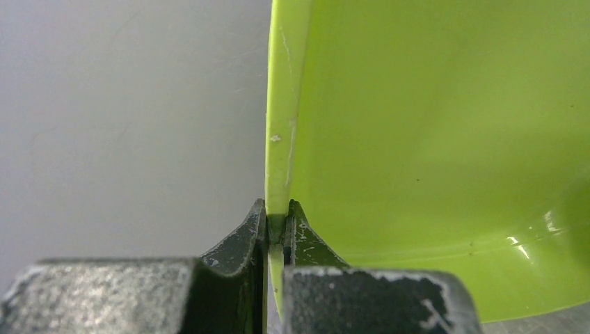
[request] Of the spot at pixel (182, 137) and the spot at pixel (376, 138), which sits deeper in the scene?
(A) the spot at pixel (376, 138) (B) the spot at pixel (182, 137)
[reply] B
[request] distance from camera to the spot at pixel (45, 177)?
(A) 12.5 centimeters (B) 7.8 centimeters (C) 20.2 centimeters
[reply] C
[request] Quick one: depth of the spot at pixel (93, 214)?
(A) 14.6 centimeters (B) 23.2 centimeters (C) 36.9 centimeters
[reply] B
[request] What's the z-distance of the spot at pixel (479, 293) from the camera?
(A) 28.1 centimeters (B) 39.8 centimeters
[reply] A
